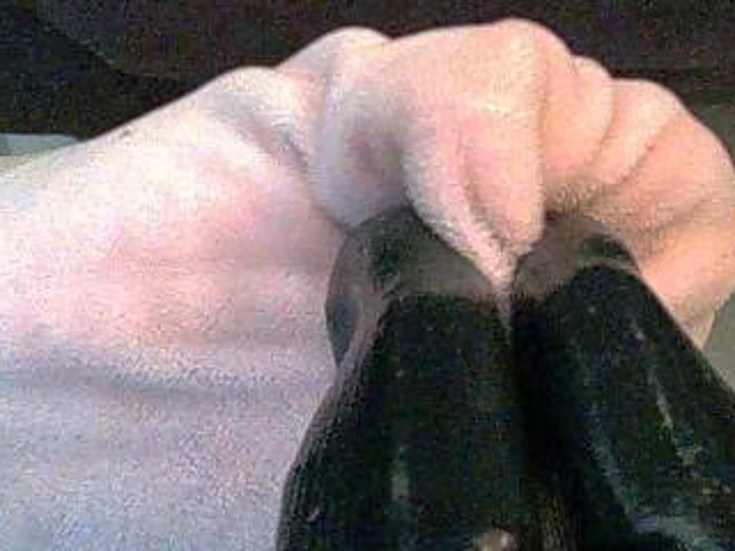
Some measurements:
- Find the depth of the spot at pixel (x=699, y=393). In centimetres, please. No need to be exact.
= 6
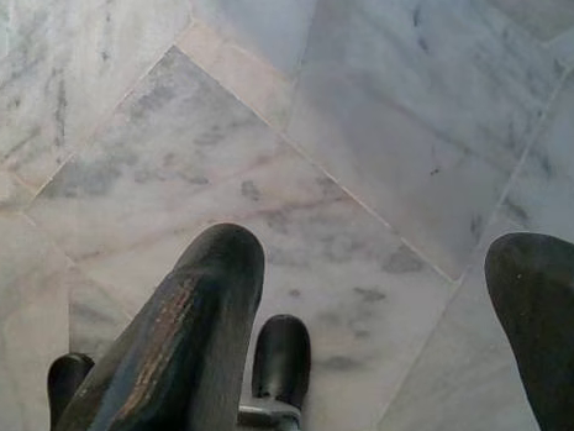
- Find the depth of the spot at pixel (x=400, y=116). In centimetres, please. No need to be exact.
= 66
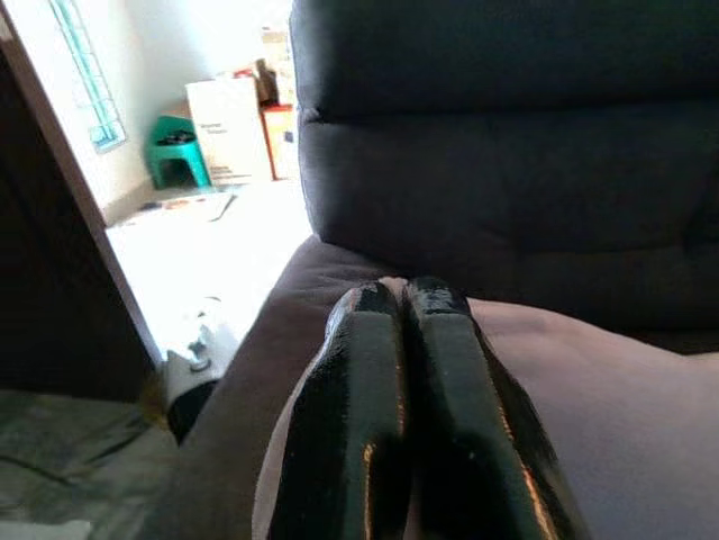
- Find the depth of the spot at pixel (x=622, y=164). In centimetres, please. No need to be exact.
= 59
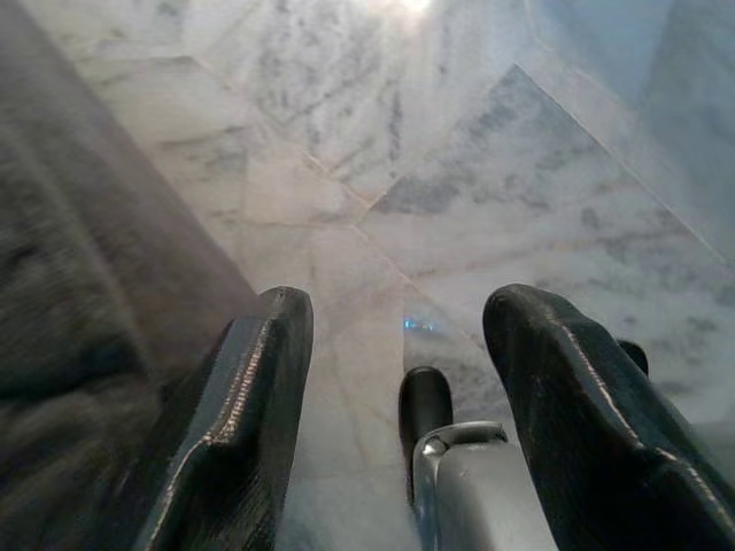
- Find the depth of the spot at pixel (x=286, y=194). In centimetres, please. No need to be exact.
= 64
